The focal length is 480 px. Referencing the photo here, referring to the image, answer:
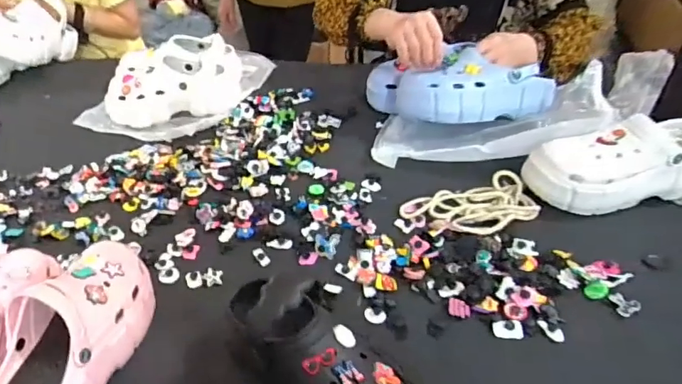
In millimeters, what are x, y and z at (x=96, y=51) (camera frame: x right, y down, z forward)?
(-686, -392, 1302)

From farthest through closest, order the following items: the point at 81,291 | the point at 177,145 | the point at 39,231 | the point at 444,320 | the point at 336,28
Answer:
the point at 336,28 → the point at 177,145 → the point at 39,231 → the point at 444,320 → the point at 81,291

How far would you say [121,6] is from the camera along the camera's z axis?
1232 mm

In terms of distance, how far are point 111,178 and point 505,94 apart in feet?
2.209

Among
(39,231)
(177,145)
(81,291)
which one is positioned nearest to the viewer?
(81,291)

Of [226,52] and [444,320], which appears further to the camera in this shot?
[226,52]

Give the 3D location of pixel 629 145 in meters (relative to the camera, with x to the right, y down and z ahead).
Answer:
(0.370, -0.057, 0.691)

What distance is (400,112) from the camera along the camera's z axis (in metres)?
0.881

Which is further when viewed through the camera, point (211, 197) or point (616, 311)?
point (211, 197)

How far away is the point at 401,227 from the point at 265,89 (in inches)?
19.28

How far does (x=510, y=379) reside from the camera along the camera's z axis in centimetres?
58.0

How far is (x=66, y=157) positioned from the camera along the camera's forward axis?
0.862 m

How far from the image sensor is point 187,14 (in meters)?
2.636

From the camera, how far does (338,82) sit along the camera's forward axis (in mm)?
1008

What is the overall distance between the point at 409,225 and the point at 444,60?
31.4 cm

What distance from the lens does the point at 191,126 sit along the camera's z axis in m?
0.872

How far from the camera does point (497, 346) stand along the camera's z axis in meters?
0.578

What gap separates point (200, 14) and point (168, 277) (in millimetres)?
2411

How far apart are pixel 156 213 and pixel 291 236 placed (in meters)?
0.216

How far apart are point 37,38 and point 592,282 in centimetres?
118.2

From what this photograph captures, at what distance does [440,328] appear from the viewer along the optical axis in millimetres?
573

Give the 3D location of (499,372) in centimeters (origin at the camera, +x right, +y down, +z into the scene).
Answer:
(18.4, 21.5, 58.0)

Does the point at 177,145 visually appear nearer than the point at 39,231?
No
